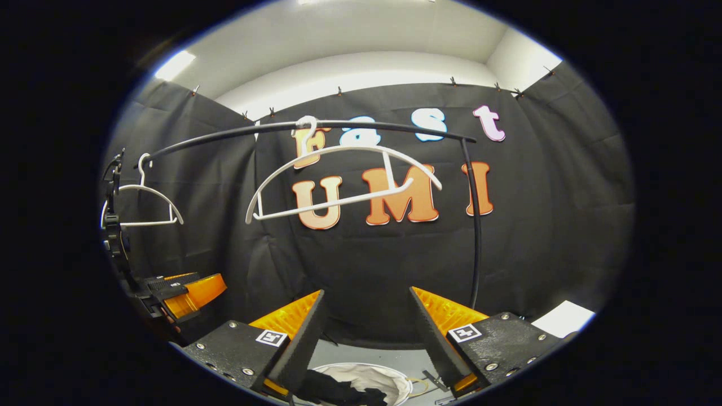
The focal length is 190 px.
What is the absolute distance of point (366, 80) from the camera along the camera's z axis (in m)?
1.00

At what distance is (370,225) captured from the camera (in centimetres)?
87.5

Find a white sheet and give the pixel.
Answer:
(564, 318)

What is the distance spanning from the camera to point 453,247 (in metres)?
0.76

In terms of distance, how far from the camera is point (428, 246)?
79.3cm

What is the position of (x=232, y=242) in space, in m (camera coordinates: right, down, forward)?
(-0.746, 0.228, 0.825)

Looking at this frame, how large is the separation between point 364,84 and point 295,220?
1141 millimetres

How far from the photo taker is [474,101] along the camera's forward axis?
756 millimetres

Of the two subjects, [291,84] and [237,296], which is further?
[291,84]

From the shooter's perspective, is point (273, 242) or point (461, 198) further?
point (273, 242)

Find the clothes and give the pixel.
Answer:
(333, 392)

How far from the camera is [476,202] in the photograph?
1.184ft

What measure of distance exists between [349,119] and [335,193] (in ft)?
1.69

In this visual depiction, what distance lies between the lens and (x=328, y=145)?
1019mm

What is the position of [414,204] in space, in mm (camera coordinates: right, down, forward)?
(245, -12, 828)

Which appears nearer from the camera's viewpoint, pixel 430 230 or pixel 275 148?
pixel 430 230

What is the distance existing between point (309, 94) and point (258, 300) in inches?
64.38

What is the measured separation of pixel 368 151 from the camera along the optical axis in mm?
942

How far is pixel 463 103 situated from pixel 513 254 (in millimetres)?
1001
